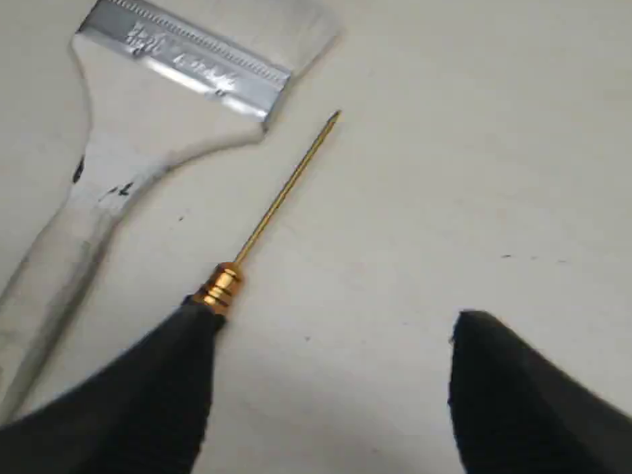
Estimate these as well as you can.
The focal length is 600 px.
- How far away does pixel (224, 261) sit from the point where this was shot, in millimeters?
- 255 mm
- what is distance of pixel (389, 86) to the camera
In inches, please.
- 10.6 in
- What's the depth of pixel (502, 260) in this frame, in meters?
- 0.254 m
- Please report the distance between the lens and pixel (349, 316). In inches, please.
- 9.8 in
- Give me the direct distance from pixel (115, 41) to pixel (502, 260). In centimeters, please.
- 19.4 cm
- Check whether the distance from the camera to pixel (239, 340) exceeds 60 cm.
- no
